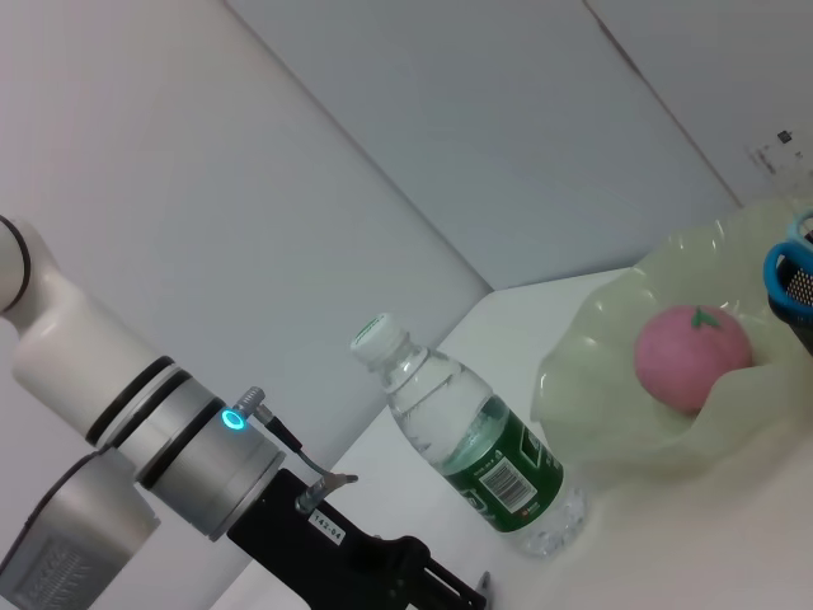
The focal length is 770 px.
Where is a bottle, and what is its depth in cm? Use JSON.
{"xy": [459, 425], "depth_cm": 45.0}
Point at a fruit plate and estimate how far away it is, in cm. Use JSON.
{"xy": [597, 416], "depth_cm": 51.3}
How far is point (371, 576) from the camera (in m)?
0.400
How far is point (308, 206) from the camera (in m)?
0.897
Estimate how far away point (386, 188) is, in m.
0.928
